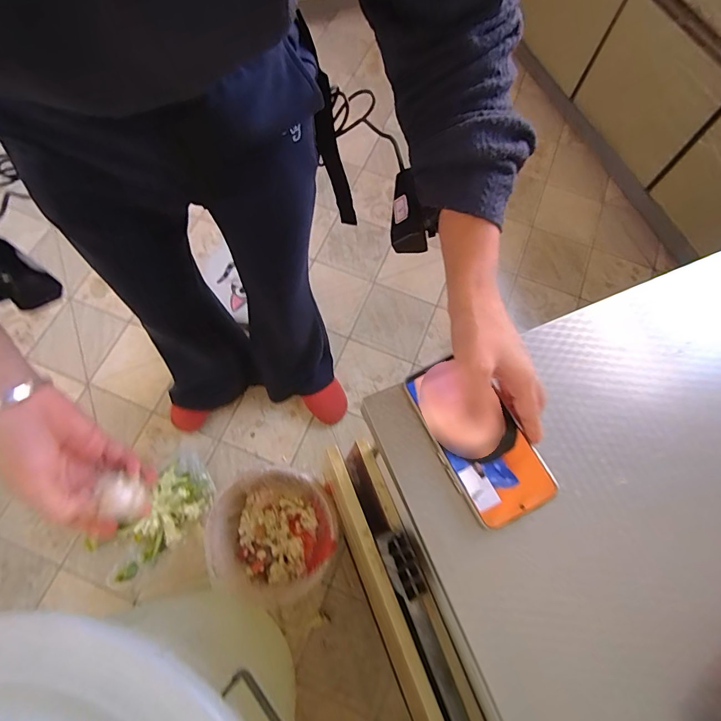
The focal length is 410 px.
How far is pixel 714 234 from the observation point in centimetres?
114.4

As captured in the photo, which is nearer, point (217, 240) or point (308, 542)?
point (308, 542)

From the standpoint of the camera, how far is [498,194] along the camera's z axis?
309mm

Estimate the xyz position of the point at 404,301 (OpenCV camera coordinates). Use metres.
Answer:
(0.136, -0.181, 1.263)

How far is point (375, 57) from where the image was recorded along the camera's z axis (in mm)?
1597

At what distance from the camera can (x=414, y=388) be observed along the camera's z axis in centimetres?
39.1

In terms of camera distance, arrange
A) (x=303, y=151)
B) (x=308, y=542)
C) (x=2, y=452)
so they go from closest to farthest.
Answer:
(x=2, y=452)
(x=303, y=151)
(x=308, y=542)

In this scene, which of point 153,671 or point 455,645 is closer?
point 153,671

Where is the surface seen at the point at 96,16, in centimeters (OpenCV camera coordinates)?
(-14.0, -18.3, 21.7)

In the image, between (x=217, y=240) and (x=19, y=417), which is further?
(x=217, y=240)

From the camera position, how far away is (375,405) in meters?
0.40

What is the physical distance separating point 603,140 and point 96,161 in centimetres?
154.4

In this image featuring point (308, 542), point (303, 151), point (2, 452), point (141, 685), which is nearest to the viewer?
point (2, 452)

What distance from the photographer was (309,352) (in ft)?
3.16

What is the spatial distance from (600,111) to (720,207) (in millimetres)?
503

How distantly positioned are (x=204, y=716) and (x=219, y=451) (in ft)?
2.52

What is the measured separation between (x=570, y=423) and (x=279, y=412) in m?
0.87

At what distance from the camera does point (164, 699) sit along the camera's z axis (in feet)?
1.27

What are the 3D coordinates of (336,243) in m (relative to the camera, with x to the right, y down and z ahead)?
(-0.078, -0.378, 1.322)

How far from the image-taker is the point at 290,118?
18.36 inches

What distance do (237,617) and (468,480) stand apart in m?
0.86

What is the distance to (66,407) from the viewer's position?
32.0 centimetres

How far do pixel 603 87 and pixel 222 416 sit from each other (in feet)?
5.11
